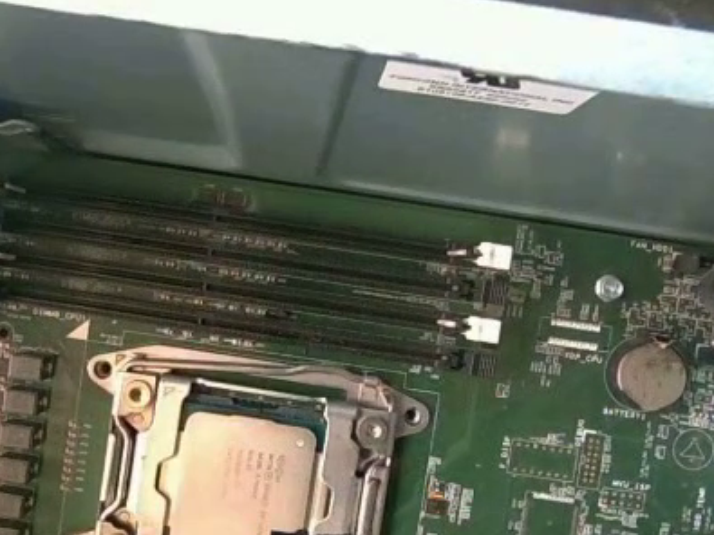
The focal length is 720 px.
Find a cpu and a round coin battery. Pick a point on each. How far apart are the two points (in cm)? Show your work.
Cpu: at (239, 478), depth ≈ 21.1 cm
Round coin battery: at (646, 373), depth ≈ 21.0 cm
Gap in the image plane ≈ 12.4 cm
Depth gap = 21.1 − 21.0 = 0.1 cm
Distance = √(gap in the image plane² + depth gap²) = √(12.4² + 0.1²) = 12.4 cm
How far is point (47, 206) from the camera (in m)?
0.22
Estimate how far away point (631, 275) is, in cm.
21.7
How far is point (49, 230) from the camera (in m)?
0.22
